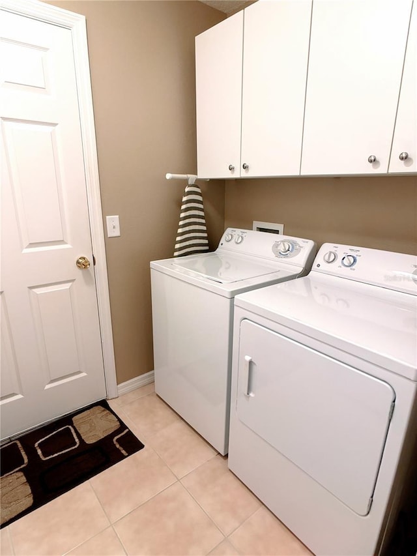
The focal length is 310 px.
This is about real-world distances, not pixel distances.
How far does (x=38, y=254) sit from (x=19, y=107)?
700mm

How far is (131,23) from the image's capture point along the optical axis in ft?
5.54

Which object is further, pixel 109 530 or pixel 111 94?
pixel 111 94

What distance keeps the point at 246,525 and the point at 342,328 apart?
98 cm

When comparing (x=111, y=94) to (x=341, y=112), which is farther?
(x=111, y=94)

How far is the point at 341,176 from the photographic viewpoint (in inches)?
58.2

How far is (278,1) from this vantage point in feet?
4.40

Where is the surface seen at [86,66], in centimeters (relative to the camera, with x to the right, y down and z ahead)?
(-62, -108, 158)

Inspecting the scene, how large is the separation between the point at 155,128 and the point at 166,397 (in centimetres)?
169

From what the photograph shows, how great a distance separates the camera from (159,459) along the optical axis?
5.39 ft

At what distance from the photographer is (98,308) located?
1.91 m

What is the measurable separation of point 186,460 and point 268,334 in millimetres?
935

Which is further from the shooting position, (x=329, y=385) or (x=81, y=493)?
(x=81, y=493)

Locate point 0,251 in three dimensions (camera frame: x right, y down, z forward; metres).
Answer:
(-1.02, -0.13, 1.53)

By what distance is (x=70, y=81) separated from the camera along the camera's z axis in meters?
1.57

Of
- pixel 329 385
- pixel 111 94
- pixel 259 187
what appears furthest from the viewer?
pixel 259 187

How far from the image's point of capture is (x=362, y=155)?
1.19 metres

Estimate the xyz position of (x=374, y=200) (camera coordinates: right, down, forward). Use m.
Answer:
(0.81, -0.38, 1.50)

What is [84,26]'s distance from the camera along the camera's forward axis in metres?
1.53

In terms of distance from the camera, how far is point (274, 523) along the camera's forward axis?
4.38 feet

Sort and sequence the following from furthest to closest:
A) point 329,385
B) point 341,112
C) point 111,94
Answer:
point 111,94 > point 341,112 > point 329,385

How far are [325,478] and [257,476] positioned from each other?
40 cm

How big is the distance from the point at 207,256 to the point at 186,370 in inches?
28.8
